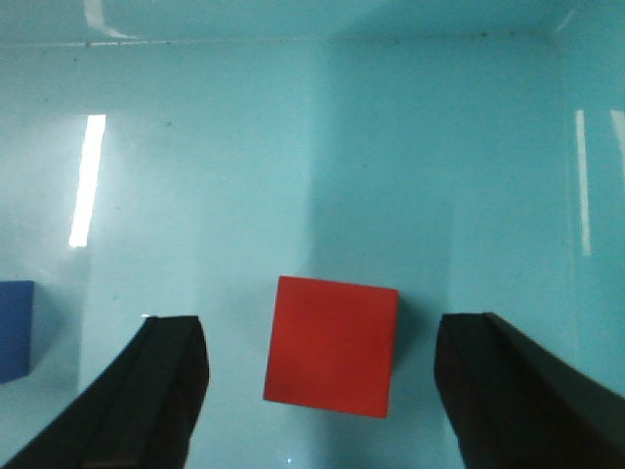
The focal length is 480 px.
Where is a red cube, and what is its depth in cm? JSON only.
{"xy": [331, 347], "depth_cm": 13.8}
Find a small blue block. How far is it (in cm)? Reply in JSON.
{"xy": [15, 330], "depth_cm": 17.4}
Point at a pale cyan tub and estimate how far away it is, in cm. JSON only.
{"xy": [293, 147], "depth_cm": 18.3}
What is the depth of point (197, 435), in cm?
17.2
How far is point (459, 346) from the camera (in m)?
0.10
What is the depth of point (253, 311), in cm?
17.6
